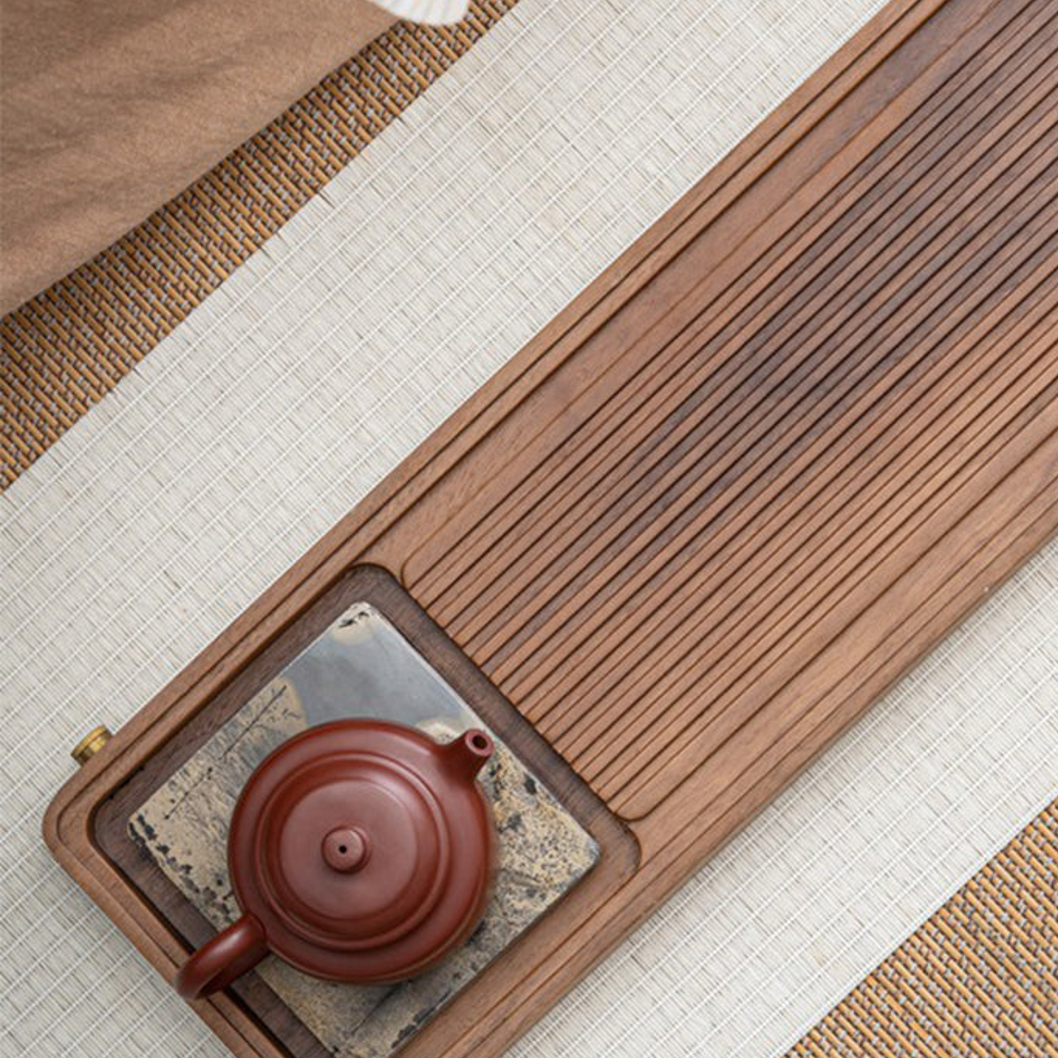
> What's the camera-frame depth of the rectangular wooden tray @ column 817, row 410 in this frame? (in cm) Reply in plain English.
91.2 cm.
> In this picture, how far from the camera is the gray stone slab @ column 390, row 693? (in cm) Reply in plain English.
I'd say 91.0 cm.
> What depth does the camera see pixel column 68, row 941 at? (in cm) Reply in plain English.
Depth: 93.5 cm.
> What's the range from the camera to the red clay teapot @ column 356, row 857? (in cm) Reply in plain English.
I'd estimate 83.0 cm.
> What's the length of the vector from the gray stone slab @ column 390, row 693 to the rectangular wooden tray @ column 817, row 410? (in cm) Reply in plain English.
Roughly 19.5 cm.
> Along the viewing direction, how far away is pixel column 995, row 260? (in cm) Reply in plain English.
Roughly 91.1 cm.
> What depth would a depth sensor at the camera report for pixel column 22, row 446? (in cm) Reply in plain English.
About 94.7 cm.
